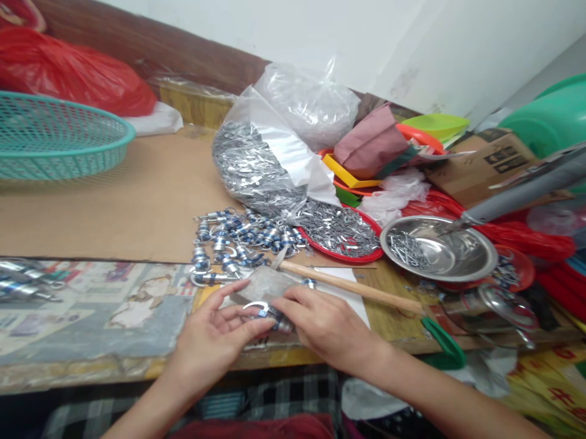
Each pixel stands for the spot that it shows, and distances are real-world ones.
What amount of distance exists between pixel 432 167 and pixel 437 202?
125mm

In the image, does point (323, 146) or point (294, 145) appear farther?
point (323, 146)

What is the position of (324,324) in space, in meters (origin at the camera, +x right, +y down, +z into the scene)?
(0.029, 0.125, 0.171)

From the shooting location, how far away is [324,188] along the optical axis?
465mm

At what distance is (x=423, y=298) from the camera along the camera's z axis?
38.4cm

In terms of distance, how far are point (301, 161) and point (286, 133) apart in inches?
3.67

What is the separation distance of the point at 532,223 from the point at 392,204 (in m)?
0.385

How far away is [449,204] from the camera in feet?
1.623

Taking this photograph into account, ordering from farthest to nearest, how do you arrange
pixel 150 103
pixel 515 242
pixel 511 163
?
pixel 150 103, pixel 515 242, pixel 511 163

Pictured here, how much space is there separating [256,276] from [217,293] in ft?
0.197

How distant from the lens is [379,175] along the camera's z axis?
487 millimetres

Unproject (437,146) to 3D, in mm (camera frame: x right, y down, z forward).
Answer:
(350, -235, 464)

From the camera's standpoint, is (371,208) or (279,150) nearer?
(279,150)

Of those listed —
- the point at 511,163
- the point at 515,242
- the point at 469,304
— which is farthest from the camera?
the point at 515,242

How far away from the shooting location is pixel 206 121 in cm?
70.6

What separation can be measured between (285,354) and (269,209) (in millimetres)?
312

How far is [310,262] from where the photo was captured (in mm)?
372

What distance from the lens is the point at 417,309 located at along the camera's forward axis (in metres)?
0.300

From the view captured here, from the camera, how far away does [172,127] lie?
603mm

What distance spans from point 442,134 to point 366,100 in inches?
10.88

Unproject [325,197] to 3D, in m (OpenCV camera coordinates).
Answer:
(0.080, -0.071, 0.476)

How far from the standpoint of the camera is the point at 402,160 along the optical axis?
0.418 metres

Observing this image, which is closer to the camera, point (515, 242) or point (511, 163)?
point (511, 163)
